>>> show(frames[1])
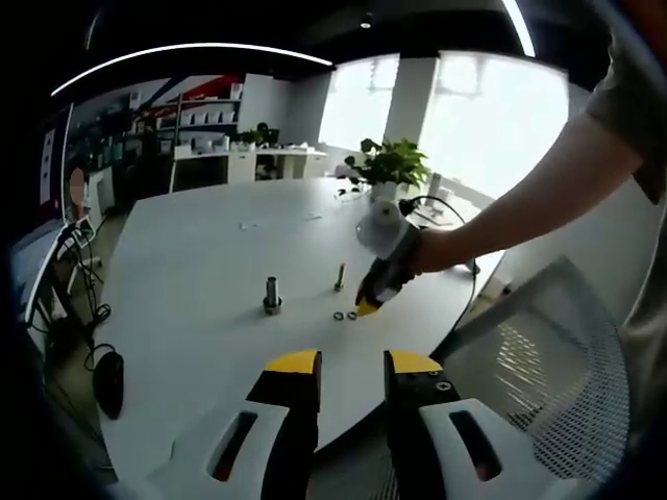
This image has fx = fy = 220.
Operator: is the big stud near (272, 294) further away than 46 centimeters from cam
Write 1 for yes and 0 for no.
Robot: 0
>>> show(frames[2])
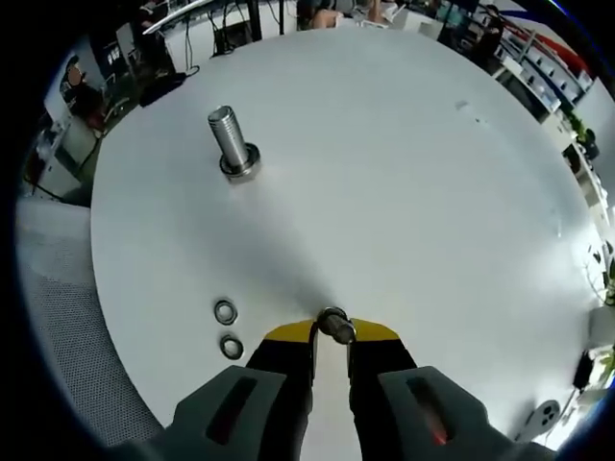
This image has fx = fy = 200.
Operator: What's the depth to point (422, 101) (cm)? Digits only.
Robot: 22.6
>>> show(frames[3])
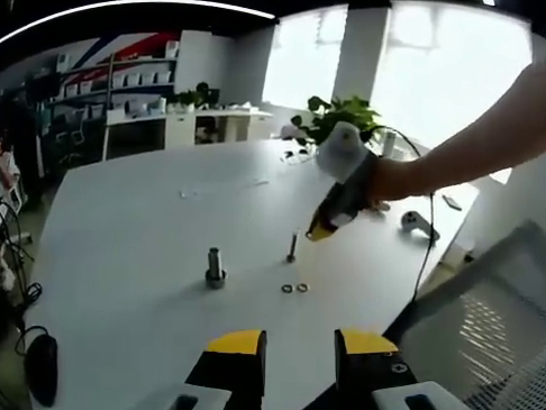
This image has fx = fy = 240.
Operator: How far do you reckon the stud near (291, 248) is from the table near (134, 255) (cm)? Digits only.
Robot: 31.2
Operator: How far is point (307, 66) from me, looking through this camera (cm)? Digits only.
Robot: 348.6
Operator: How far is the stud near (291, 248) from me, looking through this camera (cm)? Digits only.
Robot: 44.2
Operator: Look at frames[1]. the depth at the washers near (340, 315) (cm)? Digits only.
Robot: 39.1
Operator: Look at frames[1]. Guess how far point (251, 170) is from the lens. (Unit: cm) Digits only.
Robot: 276.8
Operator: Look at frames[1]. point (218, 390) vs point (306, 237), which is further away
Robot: point (306, 237)
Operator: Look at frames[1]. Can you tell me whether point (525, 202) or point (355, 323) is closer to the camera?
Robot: point (525, 202)
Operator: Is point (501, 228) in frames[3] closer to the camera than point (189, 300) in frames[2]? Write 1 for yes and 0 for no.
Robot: 0
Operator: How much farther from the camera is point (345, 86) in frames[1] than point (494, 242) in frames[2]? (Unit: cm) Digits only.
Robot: 329.7
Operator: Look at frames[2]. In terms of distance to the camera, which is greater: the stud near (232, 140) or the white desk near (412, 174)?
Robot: white desk
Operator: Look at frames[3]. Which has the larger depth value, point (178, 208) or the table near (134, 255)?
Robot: point (178, 208)
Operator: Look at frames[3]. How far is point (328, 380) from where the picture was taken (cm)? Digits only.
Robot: 23.0
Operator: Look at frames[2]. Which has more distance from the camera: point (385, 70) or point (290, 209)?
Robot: point (385, 70)
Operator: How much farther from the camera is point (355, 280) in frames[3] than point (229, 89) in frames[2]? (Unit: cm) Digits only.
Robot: 19.1
